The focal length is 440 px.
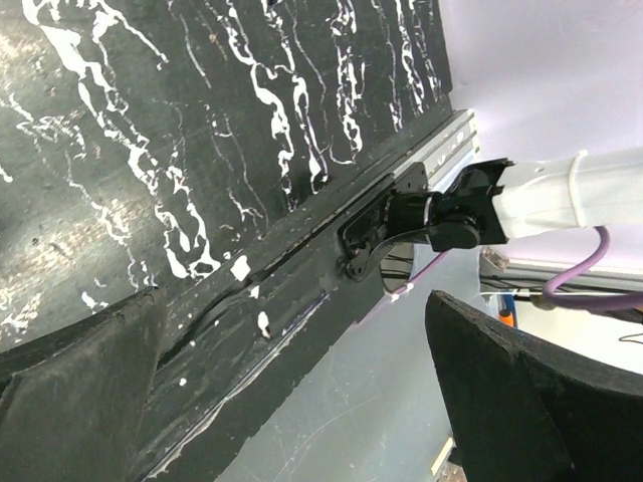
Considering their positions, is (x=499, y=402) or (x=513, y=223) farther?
(x=513, y=223)

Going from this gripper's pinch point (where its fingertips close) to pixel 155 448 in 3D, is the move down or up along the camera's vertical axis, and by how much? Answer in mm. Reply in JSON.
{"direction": "down", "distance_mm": 137}

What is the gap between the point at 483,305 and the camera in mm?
825

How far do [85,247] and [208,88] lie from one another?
15.2 centimetres

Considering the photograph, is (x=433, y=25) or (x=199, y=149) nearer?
(x=199, y=149)

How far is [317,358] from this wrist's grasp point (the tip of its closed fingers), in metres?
0.325

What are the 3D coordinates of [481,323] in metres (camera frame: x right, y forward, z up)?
(0.040, 0.109, -0.021)

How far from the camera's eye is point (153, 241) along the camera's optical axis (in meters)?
0.307

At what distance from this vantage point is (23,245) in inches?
9.59

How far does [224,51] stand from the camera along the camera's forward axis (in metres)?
0.344

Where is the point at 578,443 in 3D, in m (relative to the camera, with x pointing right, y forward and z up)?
(0.041, 0.070, -0.032)

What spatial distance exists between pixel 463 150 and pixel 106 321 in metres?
0.685

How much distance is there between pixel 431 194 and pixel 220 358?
0.291 m

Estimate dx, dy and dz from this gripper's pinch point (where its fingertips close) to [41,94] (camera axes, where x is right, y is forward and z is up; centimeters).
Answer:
(-15.5, 9.7, 10.5)

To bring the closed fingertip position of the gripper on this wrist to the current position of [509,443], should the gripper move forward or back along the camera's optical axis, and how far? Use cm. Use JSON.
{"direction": "back", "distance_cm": 5.8}

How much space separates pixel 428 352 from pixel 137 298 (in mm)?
596

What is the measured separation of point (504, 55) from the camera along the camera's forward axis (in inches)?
24.86

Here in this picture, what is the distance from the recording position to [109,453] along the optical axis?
0.102 metres

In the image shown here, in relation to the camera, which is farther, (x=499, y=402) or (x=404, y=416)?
(x=404, y=416)

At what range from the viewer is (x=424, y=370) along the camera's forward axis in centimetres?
65.2

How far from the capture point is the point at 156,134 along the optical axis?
30.4 centimetres

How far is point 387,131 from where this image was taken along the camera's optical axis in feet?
1.760

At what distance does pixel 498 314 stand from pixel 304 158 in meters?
0.636

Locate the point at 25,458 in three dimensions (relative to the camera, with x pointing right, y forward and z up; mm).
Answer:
(-50, 70, -37)

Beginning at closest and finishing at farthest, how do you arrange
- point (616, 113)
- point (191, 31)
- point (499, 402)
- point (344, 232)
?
point (499, 402), point (191, 31), point (344, 232), point (616, 113)

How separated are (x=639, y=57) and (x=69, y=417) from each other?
692 millimetres

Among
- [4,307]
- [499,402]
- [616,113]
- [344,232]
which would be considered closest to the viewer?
[499,402]
